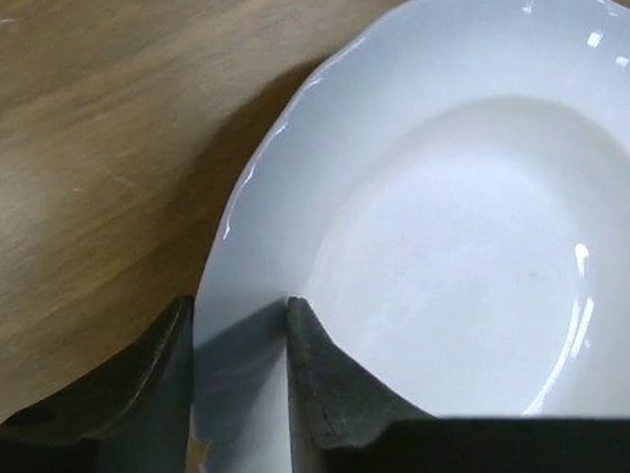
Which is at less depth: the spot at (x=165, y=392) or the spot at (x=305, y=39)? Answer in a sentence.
Between the spot at (x=165, y=392) and the spot at (x=305, y=39), the one that comes first in depth is the spot at (x=165, y=392).
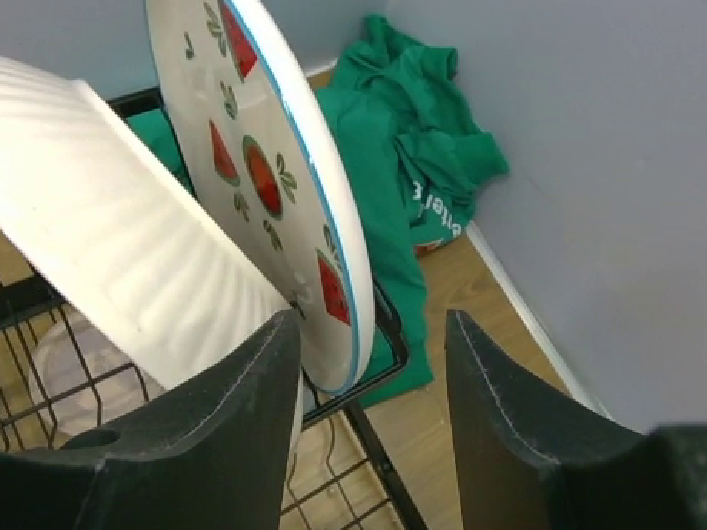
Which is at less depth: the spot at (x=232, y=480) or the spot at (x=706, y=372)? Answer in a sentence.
Between the spot at (x=232, y=480) and the spot at (x=706, y=372), the one that comes first in depth is the spot at (x=232, y=480).
